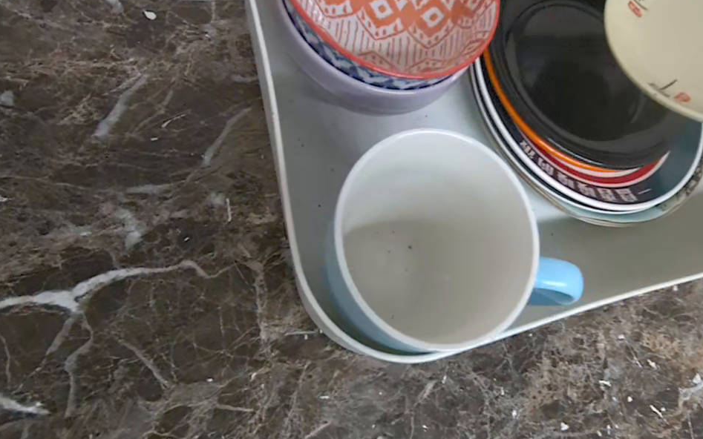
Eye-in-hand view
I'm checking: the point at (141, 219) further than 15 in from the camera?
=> No
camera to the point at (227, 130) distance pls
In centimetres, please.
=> 30.0 cm
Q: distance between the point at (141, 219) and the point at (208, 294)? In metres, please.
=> 0.051 m
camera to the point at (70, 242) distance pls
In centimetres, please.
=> 27.1 cm
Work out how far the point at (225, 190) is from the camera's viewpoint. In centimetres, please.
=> 29.0 cm
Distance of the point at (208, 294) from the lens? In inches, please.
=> 10.8 in
